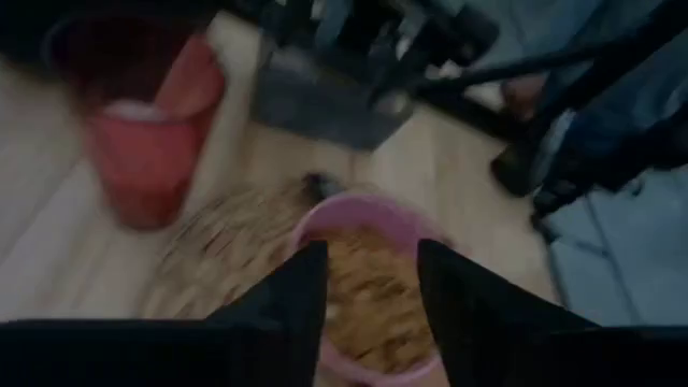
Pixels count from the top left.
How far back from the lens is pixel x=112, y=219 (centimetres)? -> 28.7 cm
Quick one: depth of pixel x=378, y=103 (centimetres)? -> 41.0 cm
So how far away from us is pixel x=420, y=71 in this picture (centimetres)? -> 27.2 cm
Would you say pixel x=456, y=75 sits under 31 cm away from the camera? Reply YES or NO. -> NO
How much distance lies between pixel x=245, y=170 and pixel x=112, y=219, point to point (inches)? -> 5.1 in
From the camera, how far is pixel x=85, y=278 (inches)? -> 10.1 in
